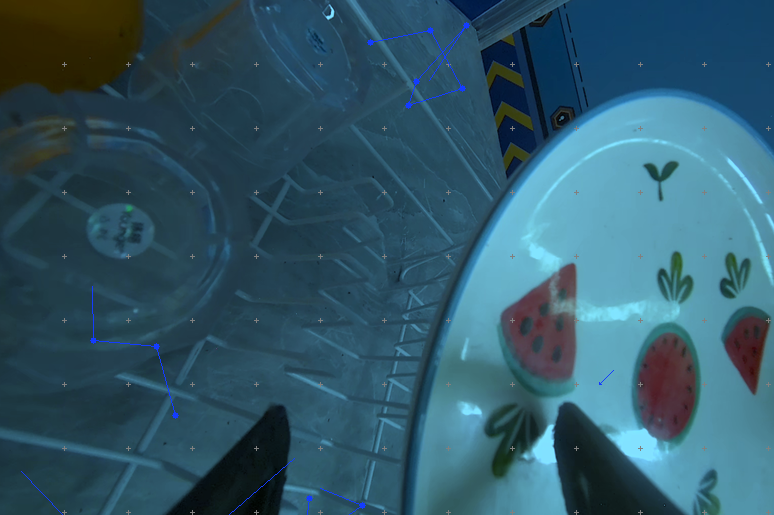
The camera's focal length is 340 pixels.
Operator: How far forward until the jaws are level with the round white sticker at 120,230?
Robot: 0.7 in
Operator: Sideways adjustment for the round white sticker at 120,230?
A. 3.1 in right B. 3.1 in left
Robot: B
